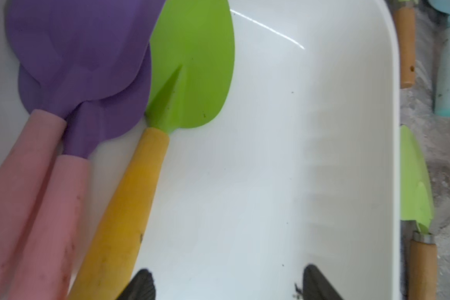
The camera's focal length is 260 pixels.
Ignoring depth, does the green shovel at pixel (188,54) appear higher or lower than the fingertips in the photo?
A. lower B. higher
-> B.
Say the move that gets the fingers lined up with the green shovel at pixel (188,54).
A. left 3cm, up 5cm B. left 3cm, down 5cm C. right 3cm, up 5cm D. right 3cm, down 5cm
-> A.
